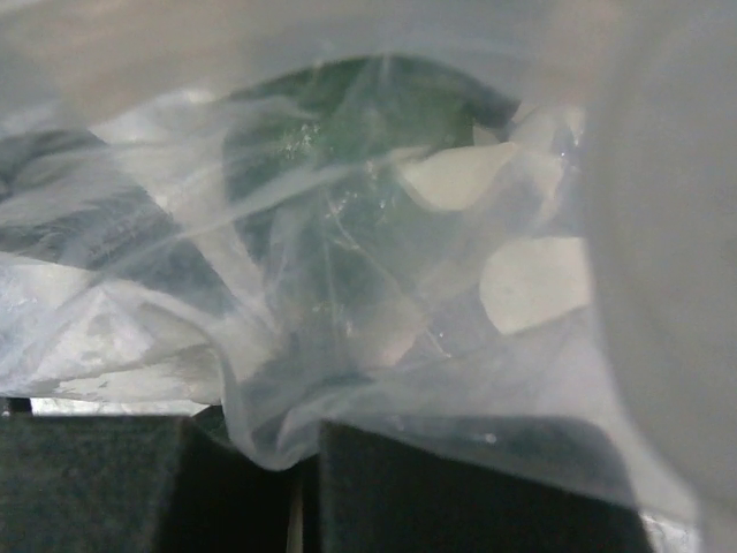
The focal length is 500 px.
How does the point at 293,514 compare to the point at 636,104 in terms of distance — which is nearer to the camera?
the point at 293,514

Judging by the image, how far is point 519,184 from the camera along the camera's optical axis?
0.157 meters

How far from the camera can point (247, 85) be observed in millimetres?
170

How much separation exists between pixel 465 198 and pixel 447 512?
0.129 meters

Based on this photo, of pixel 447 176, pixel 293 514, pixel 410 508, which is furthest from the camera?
pixel 447 176

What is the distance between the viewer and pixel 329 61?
0.168 m

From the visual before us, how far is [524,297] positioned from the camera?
0.148 m

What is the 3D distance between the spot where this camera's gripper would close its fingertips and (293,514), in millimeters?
83

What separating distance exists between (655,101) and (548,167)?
0.037 metres

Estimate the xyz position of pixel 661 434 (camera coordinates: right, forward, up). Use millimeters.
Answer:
(89, 157, -48)

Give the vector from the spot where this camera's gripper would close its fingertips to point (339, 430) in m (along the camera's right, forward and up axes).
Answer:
(0.013, -0.115, 0.008)

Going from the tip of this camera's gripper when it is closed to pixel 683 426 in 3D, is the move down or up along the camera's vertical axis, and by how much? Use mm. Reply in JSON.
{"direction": "down", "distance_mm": 27}

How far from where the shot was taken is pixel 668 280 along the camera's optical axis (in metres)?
0.157

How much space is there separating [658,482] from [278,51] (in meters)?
0.186

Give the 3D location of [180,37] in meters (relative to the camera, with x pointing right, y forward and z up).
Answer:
(-0.067, 0.171, 0.084)

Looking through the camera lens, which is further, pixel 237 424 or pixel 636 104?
pixel 636 104

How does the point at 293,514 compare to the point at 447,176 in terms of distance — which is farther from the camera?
the point at 447,176

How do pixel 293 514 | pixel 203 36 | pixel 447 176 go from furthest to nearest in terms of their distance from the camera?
pixel 203 36 > pixel 447 176 > pixel 293 514

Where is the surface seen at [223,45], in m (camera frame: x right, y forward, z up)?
(-0.051, 0.172, 0.081)

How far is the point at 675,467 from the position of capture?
156 millimetres

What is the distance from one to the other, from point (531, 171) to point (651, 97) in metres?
0.042

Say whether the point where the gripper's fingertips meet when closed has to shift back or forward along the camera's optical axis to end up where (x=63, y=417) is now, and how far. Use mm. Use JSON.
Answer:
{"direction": "back", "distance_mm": 116}

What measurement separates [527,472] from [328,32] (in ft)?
0.549

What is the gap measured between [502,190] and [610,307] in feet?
0.160

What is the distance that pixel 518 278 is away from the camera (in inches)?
5.86

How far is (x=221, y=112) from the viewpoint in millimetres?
167

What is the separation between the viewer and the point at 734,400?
15.5 centimetres
